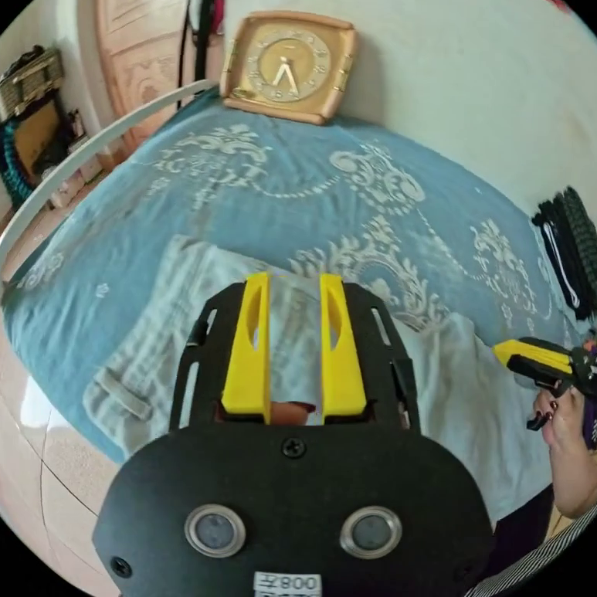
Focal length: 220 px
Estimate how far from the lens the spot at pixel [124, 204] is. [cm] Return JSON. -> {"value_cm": 31.3}
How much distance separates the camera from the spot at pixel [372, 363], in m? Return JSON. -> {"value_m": 0.076}
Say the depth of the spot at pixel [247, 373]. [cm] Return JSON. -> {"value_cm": 7.2}
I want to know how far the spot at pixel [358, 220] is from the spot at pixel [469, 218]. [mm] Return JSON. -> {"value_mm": 351}
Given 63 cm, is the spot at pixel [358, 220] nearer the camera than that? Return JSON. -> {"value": true}
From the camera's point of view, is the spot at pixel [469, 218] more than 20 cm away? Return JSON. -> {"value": true}
